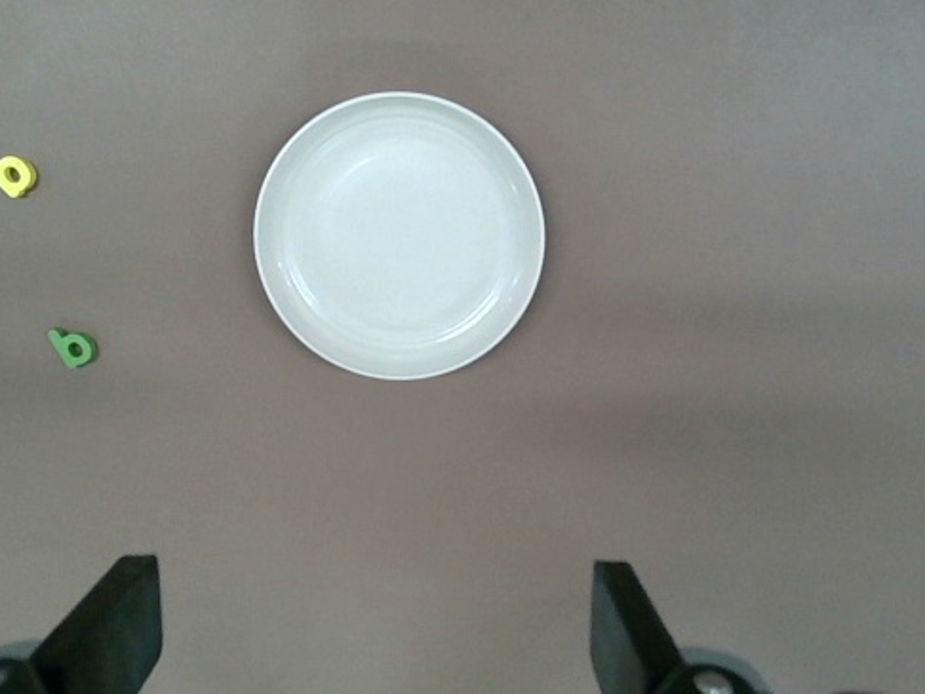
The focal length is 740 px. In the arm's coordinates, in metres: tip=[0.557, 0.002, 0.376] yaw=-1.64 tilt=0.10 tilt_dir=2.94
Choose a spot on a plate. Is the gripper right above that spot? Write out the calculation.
Plate: pixel (398, 225)
Going straight down, the gripper lands at: (417, 280)
Error right in the image ≈ -0.013 m
Error up in the image ≈ 0.039 m
Image right, in the arm's axes = (cos(yaw), sin(yaw)) = (cos(-1.64), sin(-1.64)) = (-0.069, -0.998)
Image up, in the arm's axes = (-sin(yaw), cos(yaw)) = (0.998, -0.069)
Move = error right * image right + error up * image up = -0.013 * (-0.069, -0.998) + 0.039 * (0.998, -0.069) = (0.040, 0.010) m
Target = tip + move = (0.557, 0.002) + (0.040, 0.010) = (0.597, 0.012) m
Distance to move = sqrt(0.040^2 + 0.010^2) = 0.041 m
Lined up (within 0.02 m)? 0.041 >= 0.02, so no
